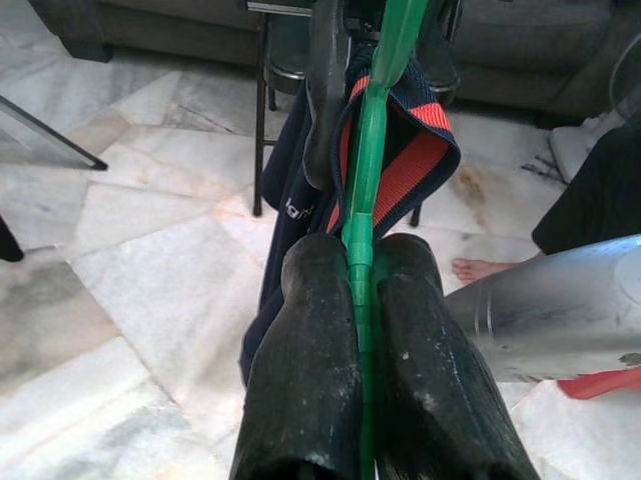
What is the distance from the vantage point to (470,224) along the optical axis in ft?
3.620

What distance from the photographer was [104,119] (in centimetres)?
117.0

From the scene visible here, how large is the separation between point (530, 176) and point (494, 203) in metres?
0.197

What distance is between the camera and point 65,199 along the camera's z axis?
3.289 feet

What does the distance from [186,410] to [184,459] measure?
8.5 centimetres

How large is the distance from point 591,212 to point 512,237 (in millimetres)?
424

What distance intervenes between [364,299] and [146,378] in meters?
0.836

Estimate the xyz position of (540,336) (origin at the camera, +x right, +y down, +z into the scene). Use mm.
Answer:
(171, 72, 307)

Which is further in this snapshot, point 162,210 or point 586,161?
point 162,210

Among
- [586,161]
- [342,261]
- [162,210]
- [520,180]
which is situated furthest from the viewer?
[520,180]

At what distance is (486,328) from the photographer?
0.349 m

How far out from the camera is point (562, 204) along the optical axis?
0.755m

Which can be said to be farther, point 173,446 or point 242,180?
point 242,180

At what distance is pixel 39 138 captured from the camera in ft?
3.608

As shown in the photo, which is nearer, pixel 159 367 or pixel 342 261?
pixel 342 261

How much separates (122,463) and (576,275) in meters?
0.782

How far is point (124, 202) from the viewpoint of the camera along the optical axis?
3.342 ft

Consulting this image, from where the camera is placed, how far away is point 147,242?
0.964m

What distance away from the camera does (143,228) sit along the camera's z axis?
98.4 centimetres

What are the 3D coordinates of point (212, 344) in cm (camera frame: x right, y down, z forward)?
(-22.7, 21.7, 85.5)

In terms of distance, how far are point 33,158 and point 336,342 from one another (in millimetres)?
1282

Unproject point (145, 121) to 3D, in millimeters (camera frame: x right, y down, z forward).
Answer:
(-516, -364, 1186)

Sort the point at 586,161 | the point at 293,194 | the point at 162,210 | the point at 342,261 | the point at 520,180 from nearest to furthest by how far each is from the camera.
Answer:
the point at 342,261 < the point at 293,194 < the point at 586,161 < the point at 162,210 < the point at 520,180
